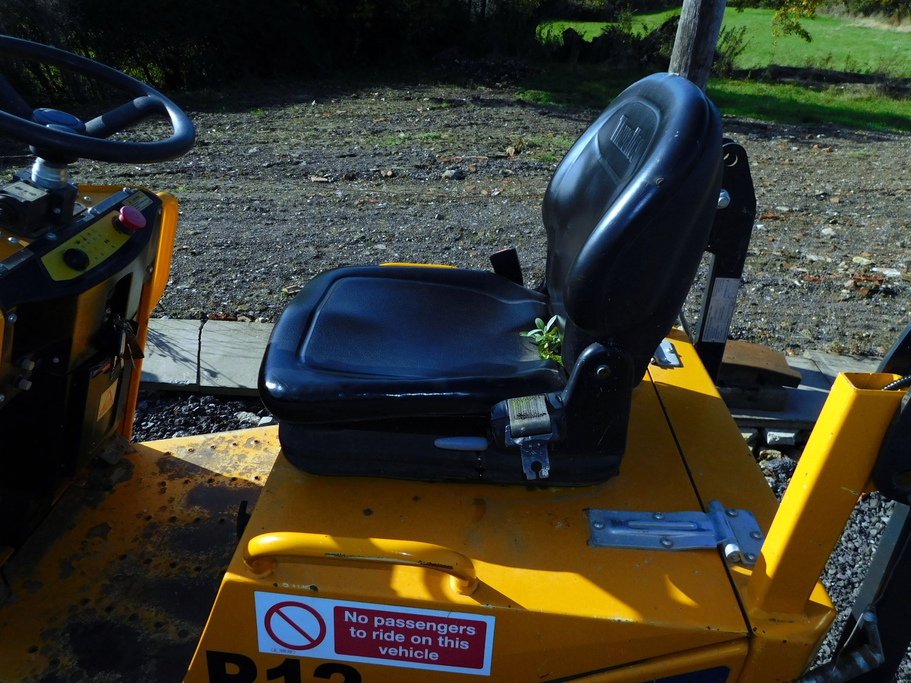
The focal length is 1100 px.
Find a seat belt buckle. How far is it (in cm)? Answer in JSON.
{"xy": [531, 433], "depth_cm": 147.0}
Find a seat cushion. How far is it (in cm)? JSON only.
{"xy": [404, 345], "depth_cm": 169.3}
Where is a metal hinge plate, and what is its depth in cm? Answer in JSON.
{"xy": [679, 531], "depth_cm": 147.7}
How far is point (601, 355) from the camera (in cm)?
146.8
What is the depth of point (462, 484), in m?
1.567
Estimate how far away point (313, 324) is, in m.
1.735
